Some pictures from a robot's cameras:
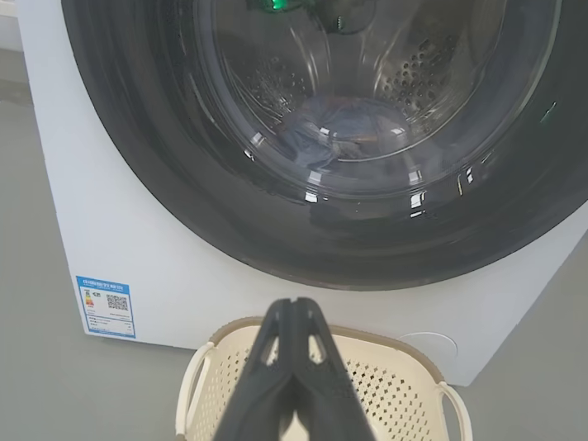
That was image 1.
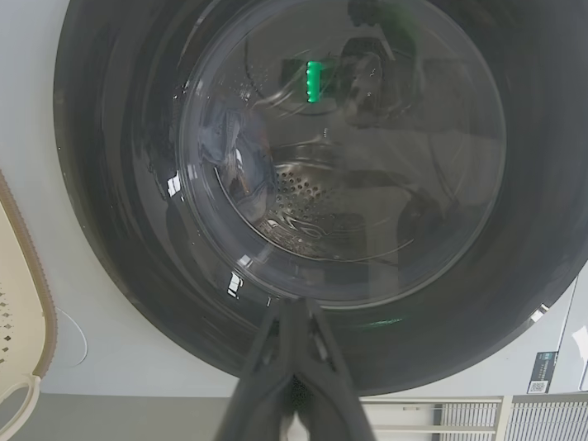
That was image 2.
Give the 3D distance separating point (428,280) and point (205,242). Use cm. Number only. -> 23.0
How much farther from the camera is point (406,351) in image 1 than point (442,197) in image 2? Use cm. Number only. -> 12.3
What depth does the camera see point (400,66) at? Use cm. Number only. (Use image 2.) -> 35.9
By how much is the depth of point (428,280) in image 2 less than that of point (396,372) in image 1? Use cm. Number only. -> 11.9
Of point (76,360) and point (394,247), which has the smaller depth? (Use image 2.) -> point (394,247)
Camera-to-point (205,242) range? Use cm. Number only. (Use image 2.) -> 41.6
